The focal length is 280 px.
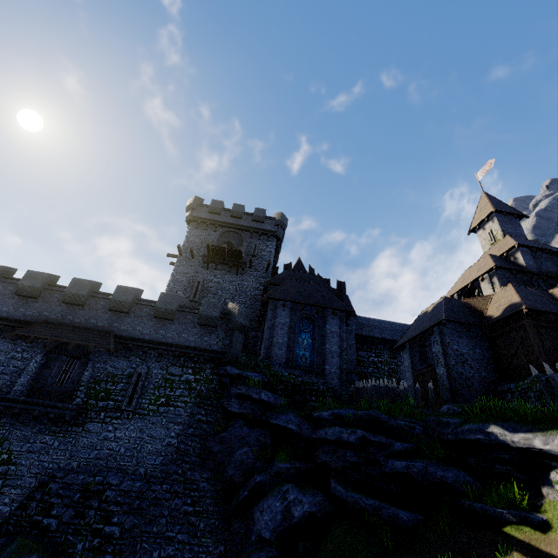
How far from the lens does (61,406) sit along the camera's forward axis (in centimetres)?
1573

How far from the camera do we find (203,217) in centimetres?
3134

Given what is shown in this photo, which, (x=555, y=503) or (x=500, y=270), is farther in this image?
(x=500, y=270)

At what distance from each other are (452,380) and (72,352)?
79.9ft

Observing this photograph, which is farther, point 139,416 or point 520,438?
point 139,416

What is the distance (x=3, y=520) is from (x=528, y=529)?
22.1m

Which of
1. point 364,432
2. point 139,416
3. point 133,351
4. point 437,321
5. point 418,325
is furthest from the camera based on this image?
point 418,325

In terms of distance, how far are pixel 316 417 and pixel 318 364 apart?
465 cm

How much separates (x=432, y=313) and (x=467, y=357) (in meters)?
4.32

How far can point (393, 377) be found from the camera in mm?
32781

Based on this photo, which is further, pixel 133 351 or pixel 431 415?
pixel 133 351

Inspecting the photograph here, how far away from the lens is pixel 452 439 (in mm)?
11719

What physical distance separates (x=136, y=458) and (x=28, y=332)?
10.0 meters

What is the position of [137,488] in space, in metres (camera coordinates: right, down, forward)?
(-7.37, 10.90, 14.51)

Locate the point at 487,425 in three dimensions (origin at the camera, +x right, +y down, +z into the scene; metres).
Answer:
(8.15, 5.70, 10.89)

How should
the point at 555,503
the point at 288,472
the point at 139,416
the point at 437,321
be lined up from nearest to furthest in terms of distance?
the point at 555,503
the point at 288,472
the point at 139,416
the point at 437,321

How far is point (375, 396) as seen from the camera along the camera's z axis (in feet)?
56.6

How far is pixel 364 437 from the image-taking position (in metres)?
12.6

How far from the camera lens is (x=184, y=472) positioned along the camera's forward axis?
1530cm

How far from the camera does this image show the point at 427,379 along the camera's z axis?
20.0 m

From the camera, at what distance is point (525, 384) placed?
15469mm

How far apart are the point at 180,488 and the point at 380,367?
25220 mm

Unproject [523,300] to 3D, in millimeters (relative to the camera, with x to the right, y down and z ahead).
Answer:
(15326, 1339, 17484)
